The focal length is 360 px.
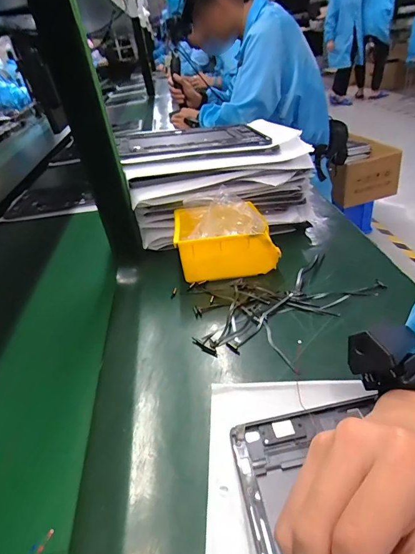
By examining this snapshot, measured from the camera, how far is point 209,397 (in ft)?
1.124

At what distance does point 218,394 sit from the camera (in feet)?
1.113

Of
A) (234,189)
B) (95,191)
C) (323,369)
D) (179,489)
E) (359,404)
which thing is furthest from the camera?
(234,189)

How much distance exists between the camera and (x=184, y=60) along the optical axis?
251.5cm

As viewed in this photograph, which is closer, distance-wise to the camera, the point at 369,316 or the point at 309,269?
the point at 369,316

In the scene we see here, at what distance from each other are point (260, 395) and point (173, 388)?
8.7 cm

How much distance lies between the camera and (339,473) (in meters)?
0.169

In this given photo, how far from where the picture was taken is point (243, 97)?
107.9 centimetres

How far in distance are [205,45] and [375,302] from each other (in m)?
1.139

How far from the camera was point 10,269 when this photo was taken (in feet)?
3.060

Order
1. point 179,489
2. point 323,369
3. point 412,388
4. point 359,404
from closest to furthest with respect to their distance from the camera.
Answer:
point 412,388 → point 179,489 → point 359,404 → point 323,369

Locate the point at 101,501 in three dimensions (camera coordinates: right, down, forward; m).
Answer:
(-0.080, 0.169, 0.272)

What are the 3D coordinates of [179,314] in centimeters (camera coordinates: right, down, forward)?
(-3.7, 4.8, 46.1)

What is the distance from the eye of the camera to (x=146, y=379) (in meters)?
0.369

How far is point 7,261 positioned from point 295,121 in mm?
976

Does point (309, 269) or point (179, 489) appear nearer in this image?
point (179, 489)

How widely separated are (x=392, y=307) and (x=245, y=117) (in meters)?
0.816

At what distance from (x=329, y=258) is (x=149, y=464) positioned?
37.3 cm

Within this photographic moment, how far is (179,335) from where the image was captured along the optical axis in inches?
16.86

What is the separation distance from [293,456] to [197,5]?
47.71 inches

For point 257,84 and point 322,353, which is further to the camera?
point 257,84

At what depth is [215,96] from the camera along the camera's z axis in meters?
1.380

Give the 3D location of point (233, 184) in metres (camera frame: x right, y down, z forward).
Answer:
(0.039, -0.138, 0.535)
